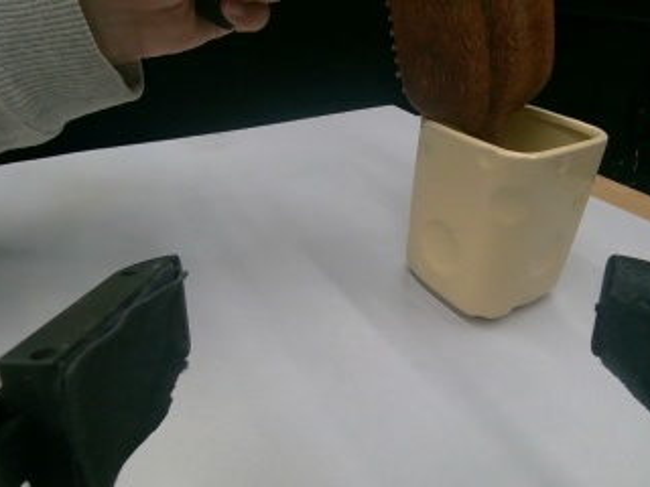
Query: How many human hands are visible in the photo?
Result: There is one human hand visible.
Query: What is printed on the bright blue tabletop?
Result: The tabletop isn't bright blue; it is white or pale grey, and it looks plain.
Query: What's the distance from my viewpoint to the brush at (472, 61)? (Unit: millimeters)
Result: 217 millimetres
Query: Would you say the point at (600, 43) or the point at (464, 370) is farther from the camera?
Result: The point at (600, 43)
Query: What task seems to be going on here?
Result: Putting a wooden brush into, or taking it out of, a cream-colored cup.
